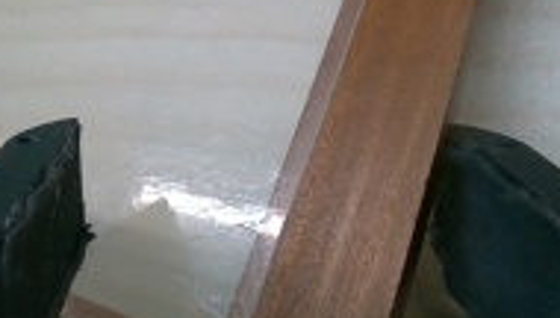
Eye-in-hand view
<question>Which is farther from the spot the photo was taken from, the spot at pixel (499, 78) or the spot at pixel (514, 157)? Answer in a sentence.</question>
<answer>Of the spot at pixel (499, 78) and the spot at pixel (514, 157), the more distant from the viewpoint is the spot at pixel (499, 78).</answer>
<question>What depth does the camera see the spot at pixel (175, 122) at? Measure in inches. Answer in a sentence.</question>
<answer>In camera coordinates, the spot at pixel (175, 122) has a depth of 6.2 in.</answer>
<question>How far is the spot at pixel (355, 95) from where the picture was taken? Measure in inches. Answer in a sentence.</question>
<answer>The depth at the spot at pixel (355, 95) is 3.5 in.</answer>
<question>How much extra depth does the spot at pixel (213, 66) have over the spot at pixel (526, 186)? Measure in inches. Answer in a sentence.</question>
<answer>With the spot at pixel (526, 186) set to zero depth, the spot at pixel (213, 66) sits at 3.2 in.</answer>
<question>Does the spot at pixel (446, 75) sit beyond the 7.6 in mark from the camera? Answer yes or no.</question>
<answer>No.</answer>
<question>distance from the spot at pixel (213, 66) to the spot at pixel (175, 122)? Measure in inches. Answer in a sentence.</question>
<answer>The distance from the spot at pixel (213, 66) to the spot at pixel (175, 122) is 0.7 in.</answer>
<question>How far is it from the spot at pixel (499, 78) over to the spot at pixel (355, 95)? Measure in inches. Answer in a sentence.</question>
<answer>A straight line from the spot at pixel (499, 78) to the spot at pixel (355, 95) would be 2.3 in long.</answer>
